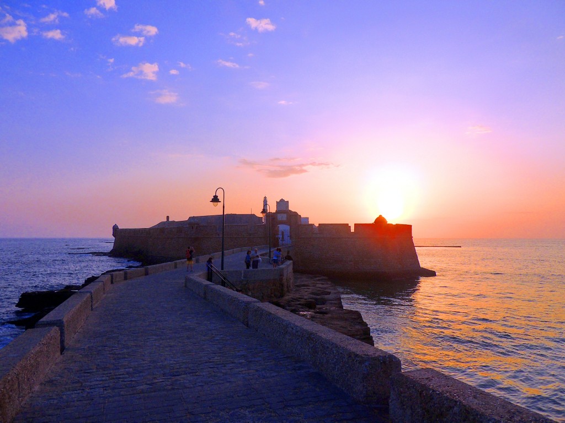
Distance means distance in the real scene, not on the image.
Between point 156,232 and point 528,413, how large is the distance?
53636 millimetres

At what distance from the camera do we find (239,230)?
144 ft

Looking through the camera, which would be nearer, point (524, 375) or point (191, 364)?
point (191, 364)

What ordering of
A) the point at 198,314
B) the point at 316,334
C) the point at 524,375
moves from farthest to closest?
the point at 524,375
the point at 198,314
the point at 316,334

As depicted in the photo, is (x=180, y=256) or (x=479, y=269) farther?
(x=479, y=269)

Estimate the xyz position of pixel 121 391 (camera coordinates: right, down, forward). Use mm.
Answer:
(-1767, 1973, 4348)

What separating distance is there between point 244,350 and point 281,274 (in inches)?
561

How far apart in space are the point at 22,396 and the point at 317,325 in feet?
11.4

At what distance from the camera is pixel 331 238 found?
39406mm

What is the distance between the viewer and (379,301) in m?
27.7

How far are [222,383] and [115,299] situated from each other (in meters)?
8.04

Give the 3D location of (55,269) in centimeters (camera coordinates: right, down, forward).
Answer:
(-3097, 794, 5416)

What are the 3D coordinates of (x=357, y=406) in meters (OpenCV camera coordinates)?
(0.72, 1.87, 3.80)

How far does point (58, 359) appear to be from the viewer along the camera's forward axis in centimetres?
555

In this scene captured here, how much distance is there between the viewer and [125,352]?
5.97m

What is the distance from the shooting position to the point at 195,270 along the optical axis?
66.1 ft

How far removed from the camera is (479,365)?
1413 centimetres

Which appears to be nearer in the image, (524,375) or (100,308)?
(100,308)

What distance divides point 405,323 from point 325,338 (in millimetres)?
17552

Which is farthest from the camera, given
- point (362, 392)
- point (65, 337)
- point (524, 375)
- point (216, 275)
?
point (216, 275)

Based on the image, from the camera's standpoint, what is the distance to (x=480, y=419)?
2.53m

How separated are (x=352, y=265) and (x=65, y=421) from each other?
3640 centimetres

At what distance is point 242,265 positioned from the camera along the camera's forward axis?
77.4 ft
